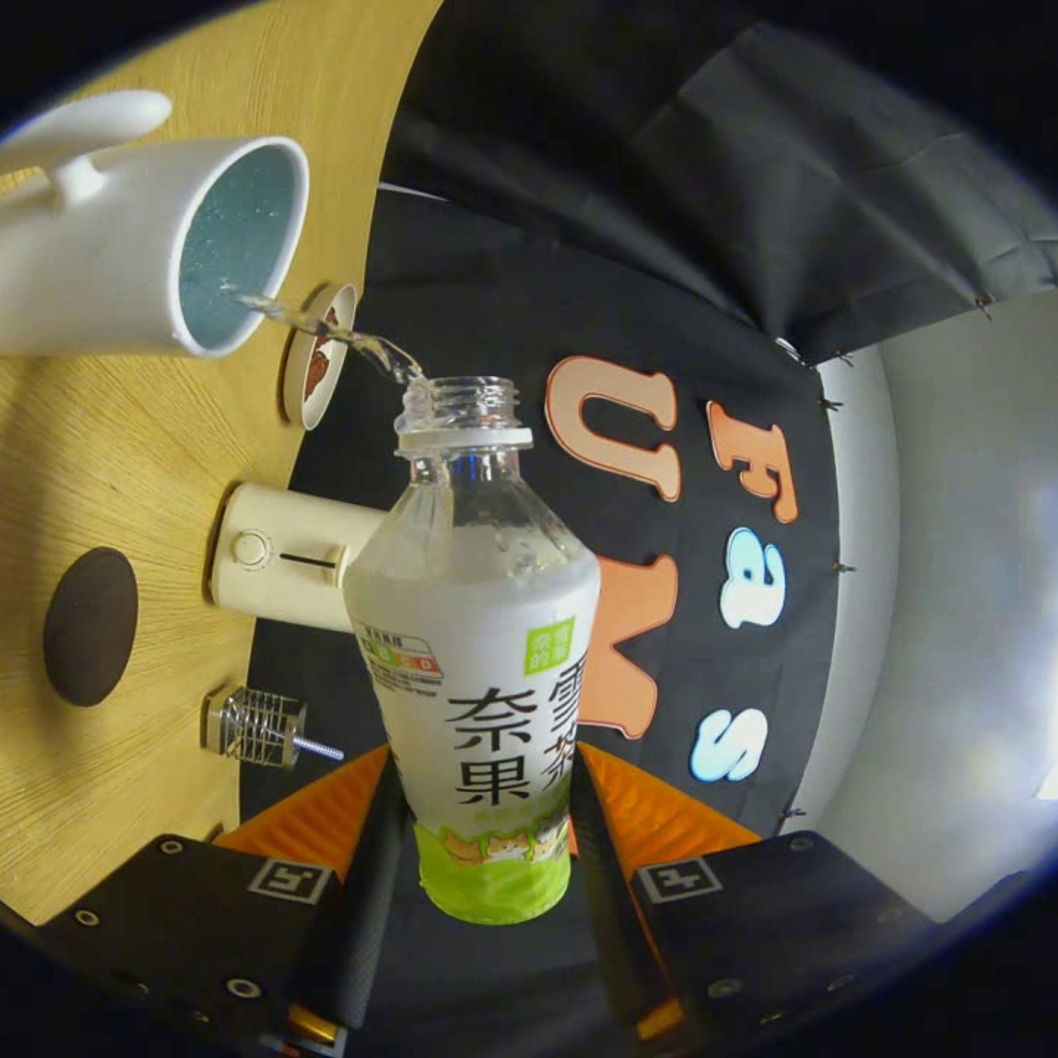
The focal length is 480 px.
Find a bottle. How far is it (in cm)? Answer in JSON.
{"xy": [473, 575], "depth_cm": 8.3}
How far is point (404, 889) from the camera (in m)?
0.594
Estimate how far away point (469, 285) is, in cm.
72.4
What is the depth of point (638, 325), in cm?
83.4
